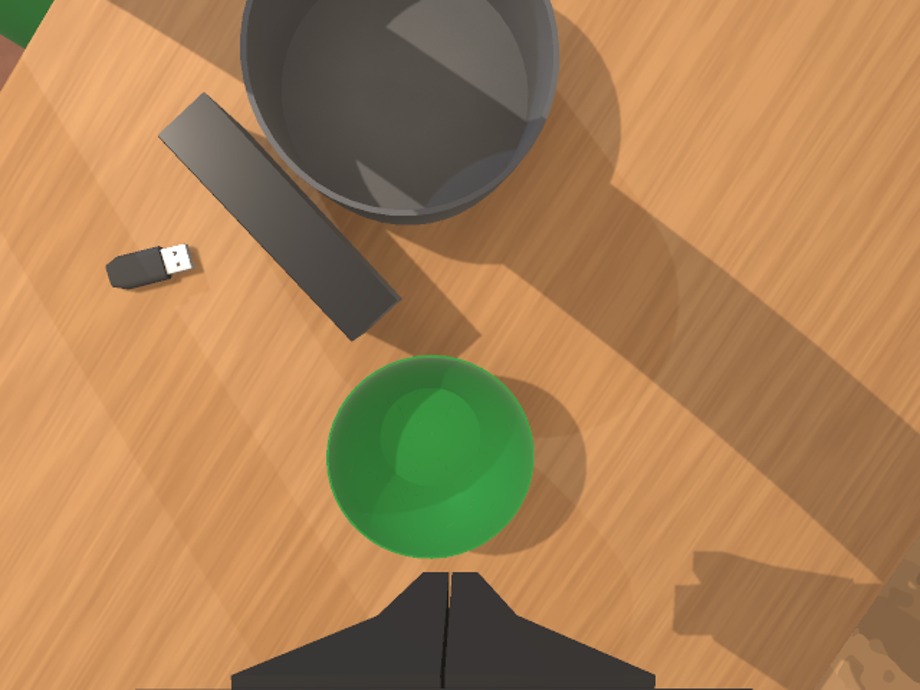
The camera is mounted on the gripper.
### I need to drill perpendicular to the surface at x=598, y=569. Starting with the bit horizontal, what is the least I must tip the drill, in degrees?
90

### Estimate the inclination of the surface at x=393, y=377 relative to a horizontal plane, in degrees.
63

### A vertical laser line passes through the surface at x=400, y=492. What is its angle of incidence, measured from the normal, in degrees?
54

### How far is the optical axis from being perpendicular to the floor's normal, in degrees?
84

